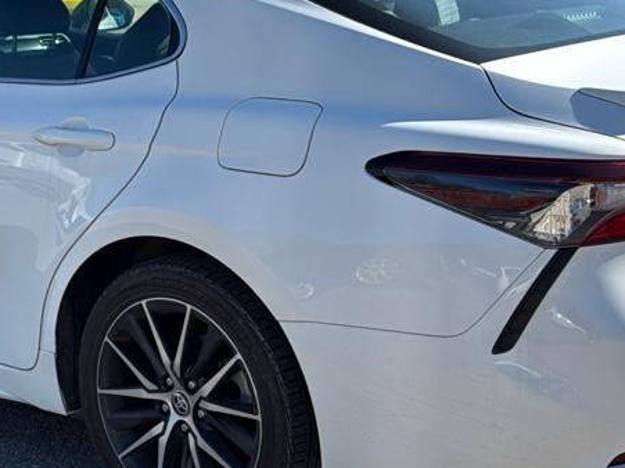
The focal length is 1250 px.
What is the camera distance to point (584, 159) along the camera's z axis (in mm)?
2631

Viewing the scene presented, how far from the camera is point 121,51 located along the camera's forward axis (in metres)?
3.34

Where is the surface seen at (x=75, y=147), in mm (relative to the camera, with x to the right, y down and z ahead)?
(-626, -229, 3255)

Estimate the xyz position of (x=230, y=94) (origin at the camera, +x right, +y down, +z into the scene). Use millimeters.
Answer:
(-201, -341, 3048)

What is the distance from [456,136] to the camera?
2725mm

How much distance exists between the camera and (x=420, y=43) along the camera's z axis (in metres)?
2.96

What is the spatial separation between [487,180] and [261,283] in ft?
1.96

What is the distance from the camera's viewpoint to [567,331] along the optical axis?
8.68 feet

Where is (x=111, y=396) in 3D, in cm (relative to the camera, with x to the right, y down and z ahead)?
(-55, 44, 336)

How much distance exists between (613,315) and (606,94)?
1.60 ft

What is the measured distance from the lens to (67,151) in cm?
328

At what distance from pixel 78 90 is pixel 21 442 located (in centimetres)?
124

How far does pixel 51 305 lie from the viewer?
11.1 feet

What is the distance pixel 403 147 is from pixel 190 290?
0.68 metres

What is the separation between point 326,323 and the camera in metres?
2.86

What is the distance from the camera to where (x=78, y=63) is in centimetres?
340

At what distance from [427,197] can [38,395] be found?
140cm

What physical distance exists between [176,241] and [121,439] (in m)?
0.63
